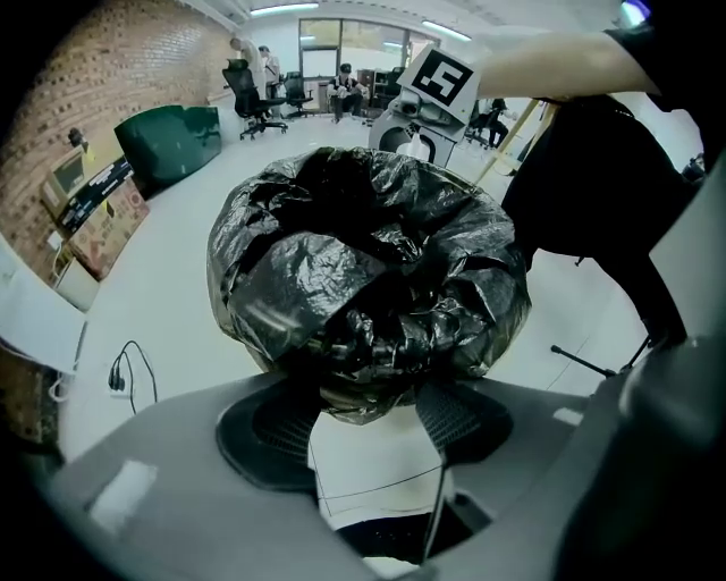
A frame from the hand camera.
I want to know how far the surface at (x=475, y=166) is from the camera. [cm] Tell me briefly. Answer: The surface at (x=475, y=166) has a depth from the camera of 128.3 cm.
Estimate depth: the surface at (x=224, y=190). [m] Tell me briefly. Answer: The camera sees the surface at (x=224, y=190) at a depth of 0.719 m.
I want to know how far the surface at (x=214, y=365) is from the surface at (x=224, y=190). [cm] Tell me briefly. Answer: Measured in 3D, the distance from the surface at (x=214, y=365) to the surface at (x=224, y=190) is 94.7 cm.
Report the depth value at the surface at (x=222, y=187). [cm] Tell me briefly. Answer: From the lens, the surface at (x=222, y=187) is about 73.6 cm away.
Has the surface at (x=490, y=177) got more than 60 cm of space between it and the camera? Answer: yes
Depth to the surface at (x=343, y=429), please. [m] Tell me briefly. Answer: Along the camera's viewing axis, the surface at (x=343, y=429) is 0.267 m out.
